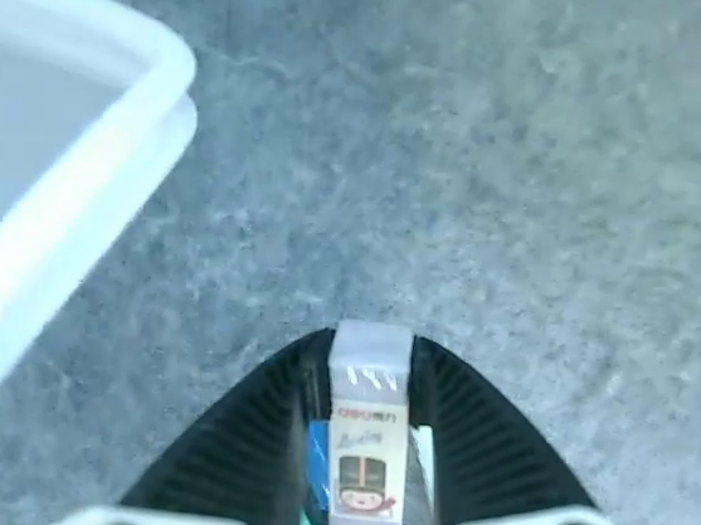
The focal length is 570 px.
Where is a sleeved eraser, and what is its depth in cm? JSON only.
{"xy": [366, 457], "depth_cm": 12.3}
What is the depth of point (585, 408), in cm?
19.0
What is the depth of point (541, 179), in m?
0.17
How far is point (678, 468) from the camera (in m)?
0.20
